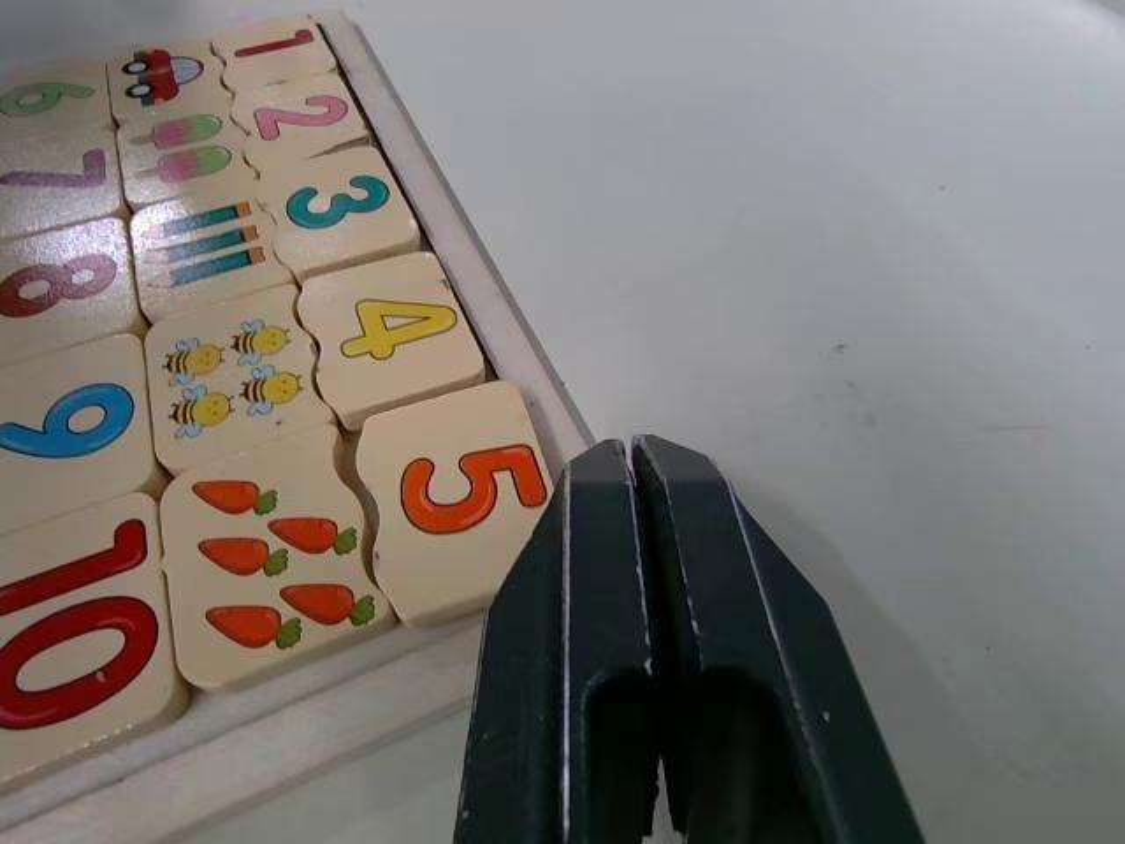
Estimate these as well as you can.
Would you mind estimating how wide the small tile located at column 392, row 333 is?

Approximately 2.7 cm

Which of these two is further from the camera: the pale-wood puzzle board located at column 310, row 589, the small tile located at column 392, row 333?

The small tile

